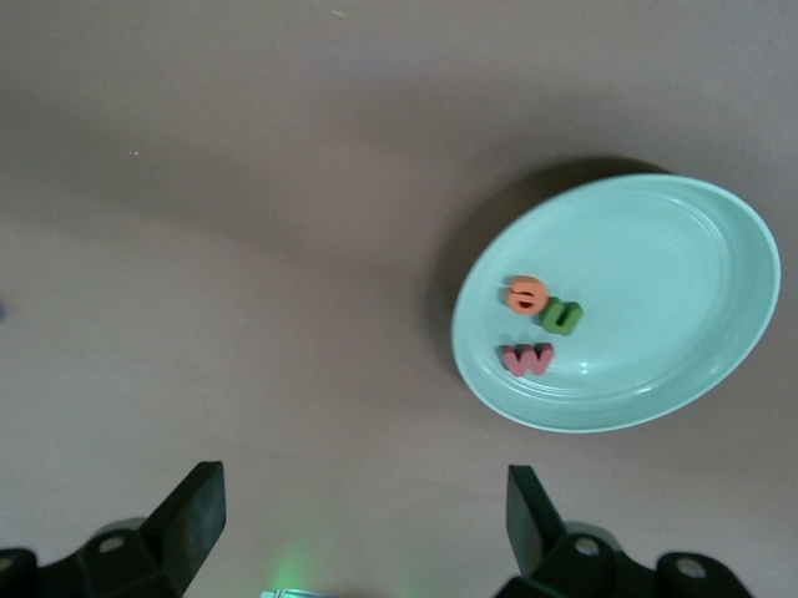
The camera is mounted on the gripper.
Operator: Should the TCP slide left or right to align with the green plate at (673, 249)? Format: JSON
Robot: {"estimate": "right"}
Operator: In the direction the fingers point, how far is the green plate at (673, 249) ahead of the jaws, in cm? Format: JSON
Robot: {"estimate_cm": 14.1}
